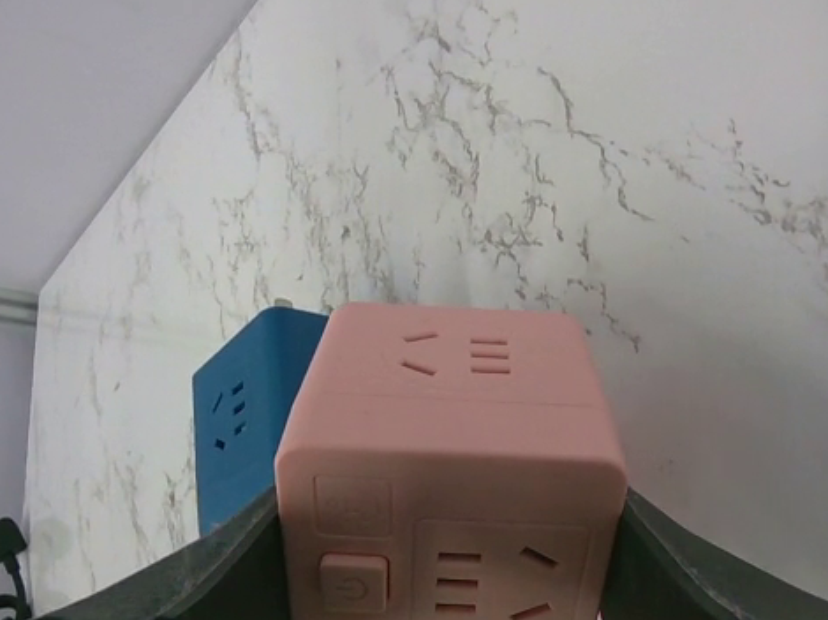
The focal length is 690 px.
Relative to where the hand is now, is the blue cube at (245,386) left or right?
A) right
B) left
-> B
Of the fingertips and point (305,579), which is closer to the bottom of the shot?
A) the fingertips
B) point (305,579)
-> B
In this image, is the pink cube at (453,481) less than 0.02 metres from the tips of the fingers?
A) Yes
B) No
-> B
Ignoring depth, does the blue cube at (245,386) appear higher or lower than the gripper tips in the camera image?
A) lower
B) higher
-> B
